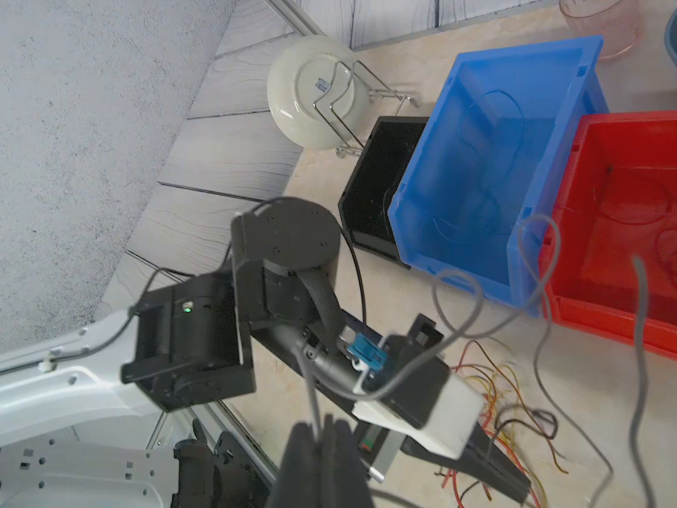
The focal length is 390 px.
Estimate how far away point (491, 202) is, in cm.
48.2
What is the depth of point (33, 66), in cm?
58.3
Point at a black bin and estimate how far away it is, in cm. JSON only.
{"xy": [375, 184], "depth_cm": 57.7}
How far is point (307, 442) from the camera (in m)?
0.084
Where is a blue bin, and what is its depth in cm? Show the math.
Location: (528, 54)
Endpoints: (429, 120), (563, 175)
Apparent size = √((563 - 429)² + (175 - 120)²) = 145 px
Real size ≈ 15.3 cm
Depth = focal length · real size / apparent size = 390 · 15.3 / 145 = 41.2 cm
